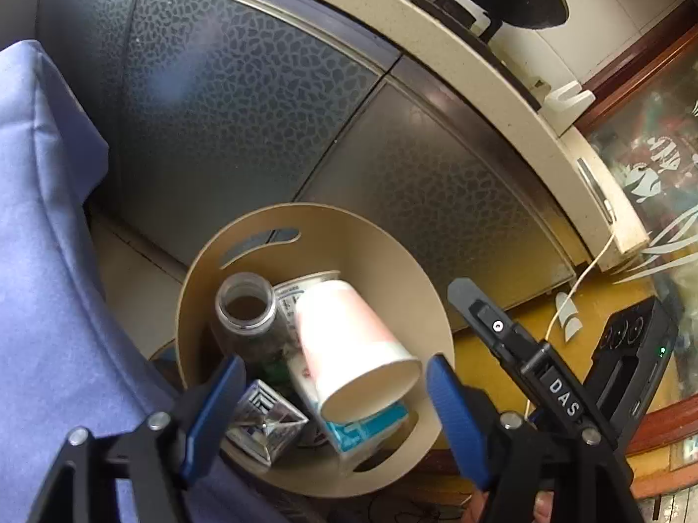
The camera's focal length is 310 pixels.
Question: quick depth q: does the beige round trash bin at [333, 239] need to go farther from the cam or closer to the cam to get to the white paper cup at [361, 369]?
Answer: closer

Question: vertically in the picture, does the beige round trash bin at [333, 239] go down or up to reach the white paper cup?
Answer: down

